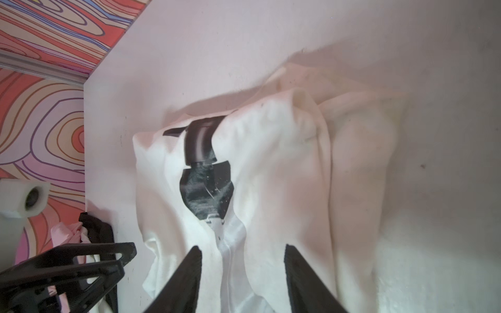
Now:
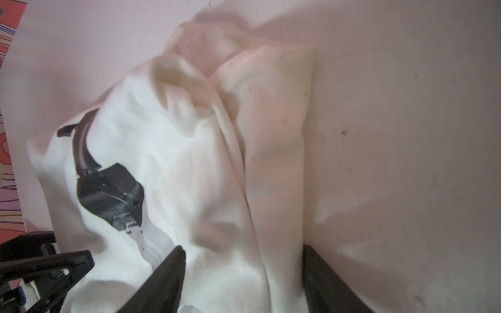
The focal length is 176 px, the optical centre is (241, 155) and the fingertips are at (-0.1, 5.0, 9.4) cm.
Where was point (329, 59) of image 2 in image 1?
[412, 106]
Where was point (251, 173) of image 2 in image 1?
[341, 182]
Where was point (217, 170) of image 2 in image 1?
[311, 176]
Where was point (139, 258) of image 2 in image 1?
[213, 246]
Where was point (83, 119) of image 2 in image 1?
[191, 124]
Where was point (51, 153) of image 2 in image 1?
[154, 147]
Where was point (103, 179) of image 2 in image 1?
[210, 172]
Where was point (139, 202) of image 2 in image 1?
[227, 198]
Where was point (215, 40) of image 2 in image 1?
[316, 80]
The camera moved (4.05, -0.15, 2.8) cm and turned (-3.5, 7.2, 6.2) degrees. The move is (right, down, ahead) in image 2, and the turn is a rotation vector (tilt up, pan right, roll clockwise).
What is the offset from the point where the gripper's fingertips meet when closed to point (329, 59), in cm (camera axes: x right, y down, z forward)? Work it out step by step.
In image 1: (412, 106)
Lens distortion: small
With the camera's turn undone = (412, 106) rotated by (3.5, -7.2, -6.2) degrees = (370, 84)
Disparity in x = 370 - 329 = 41 px
Pixels from centre = 370 - 241 = 129 px
Depth = (focal length · move right - pixels from centre · move ahead) / disparity = (176 · 4.05 - 129 · 2.8) / 41 = (712.8 - 361.2) / 41 = 351.6 / 41 = 8.6 cm
Right of the camera ≈ 4.3 cm
Down from the camera ≈ -4.4 cm
From the fingertips = (right, down, depth) - fingertips = (4.3, -4.4, 8.6) - (-0.1, 5.0, 9.4) = (4.4, -9.4, -0.8) cm
Is that point where the fingertips would close? no
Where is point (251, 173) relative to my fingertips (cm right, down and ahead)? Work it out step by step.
In image 1: (341, 182)
Lens distortion: small
With the camera's turn undone = (341, 182) rotated by (3.5, -7.2, -6.2) degrees = (315, 161)
Disparity in x = 315 - 251 = 64 px
Pixels from centre = 315 - 241 = 74 px
Depth = (focal length · move right - pixels from centre · move ahead) / disparity = (176 · 4.05 - 74 · 2.8) / 64 = (712.8 - 207.2) / 64 = 505.6 / 64 = 7.9 cm
Right of the camera = (x - centre x) · depth / focal length = (251 - 241) · 7.9 / 176 = 0.4 cm
Down from the camera = (y - centre y) · depth / focal length = (173 - 155) · 7.9 / 176 = 0.8 cm
From the fingertips = (right, down, depth) - fingertips = (0.4, 0.8, 7.9) - (-0.1, 5.0, 9.4) = (0.5, -4.2, -1.5) cm
Is that point where the fingertips would close? no
